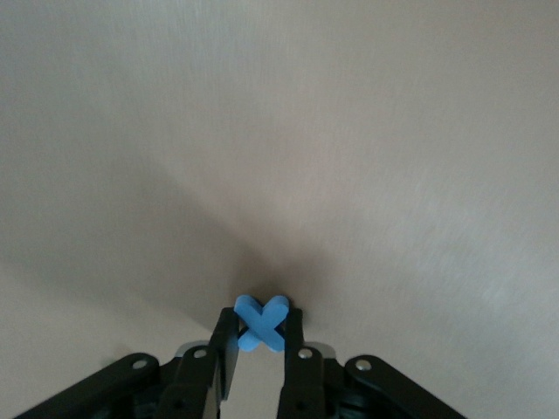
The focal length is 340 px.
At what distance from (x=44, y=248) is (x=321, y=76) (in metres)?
0.146

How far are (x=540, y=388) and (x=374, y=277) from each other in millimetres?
103

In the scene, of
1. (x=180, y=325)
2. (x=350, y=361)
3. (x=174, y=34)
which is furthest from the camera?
(x=180, y=325)

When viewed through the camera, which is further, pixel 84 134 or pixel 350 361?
pixel 84 134

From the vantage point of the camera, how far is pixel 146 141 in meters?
0.144

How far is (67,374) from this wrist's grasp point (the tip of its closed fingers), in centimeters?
9.7

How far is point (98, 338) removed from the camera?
0.162 meters

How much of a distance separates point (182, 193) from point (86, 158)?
44 millimetres

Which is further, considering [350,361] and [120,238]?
[120,238]

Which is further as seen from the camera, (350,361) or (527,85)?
(527,85)

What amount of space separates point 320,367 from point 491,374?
10.9 centimetres

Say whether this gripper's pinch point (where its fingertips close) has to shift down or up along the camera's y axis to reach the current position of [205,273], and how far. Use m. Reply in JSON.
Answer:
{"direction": "up", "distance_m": 0.034}

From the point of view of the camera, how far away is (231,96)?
14.1 cm

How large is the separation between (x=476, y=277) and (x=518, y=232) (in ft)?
0.088

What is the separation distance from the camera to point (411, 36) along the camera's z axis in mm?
135

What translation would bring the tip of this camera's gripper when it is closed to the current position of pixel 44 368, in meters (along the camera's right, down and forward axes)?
(-0.107, 0.014, 0.001)

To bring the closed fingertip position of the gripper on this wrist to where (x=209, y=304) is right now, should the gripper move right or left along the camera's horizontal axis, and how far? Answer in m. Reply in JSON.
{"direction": "left", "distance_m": 0.024}

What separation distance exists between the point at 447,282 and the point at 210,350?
109mm

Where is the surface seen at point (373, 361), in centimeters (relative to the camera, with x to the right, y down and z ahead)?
(3.0, 4.9, 11.0)

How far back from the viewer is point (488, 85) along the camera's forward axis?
138 mm

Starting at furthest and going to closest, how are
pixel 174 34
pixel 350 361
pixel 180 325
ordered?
pixel 180 325, pixel 174 34, pixel 350 361

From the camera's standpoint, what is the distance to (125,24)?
135 millimetres

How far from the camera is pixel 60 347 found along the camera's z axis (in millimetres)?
163

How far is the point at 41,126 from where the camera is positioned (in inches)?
5.65

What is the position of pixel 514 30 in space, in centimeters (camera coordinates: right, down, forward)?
(9.3, -7.3, 13.4)

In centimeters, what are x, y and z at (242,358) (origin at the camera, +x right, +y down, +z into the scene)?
(-1.9, 7.0, 16.2)

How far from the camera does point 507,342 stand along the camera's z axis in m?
0.161
